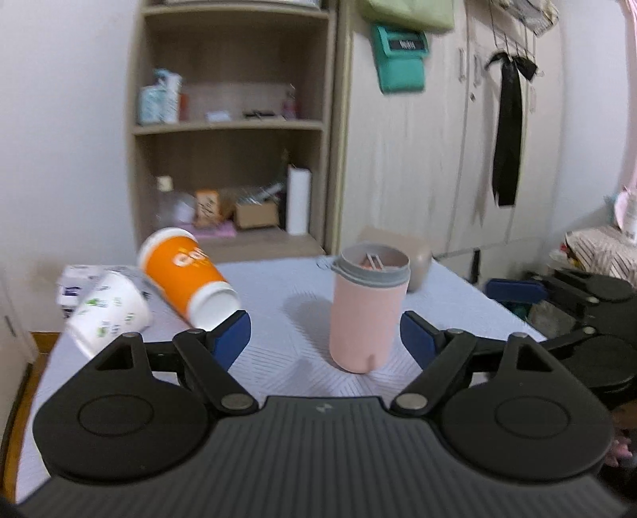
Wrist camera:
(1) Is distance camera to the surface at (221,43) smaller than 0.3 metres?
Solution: nope
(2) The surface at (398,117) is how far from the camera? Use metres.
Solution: around 0.679 metres
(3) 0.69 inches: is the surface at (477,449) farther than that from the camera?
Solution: yep
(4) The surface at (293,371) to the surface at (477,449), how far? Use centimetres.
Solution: around 24.5 centimetres
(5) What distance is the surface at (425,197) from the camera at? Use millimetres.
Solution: around 797 millimetres
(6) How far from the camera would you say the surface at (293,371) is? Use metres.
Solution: around 0.263 metres
